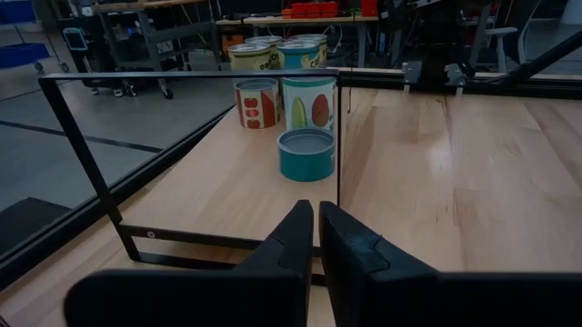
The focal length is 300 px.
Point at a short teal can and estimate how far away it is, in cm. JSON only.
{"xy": [306, 143], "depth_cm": 32.1}
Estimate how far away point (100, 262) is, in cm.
29.5
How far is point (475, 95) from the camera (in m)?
0.623
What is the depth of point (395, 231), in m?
0.306
